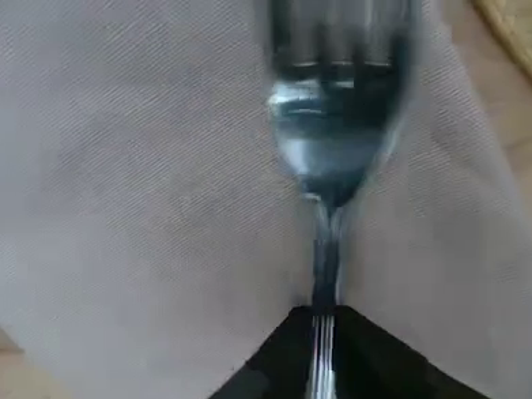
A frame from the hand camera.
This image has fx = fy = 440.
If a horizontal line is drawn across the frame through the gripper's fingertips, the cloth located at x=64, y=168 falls above it.
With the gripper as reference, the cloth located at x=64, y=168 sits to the left.
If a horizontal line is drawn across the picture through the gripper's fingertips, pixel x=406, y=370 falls below it.
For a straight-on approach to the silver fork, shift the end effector 0 centimeters to the right and 5 centimeters up.
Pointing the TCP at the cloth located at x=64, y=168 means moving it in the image up.
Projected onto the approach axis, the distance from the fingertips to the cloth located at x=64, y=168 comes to 1 centimeter.
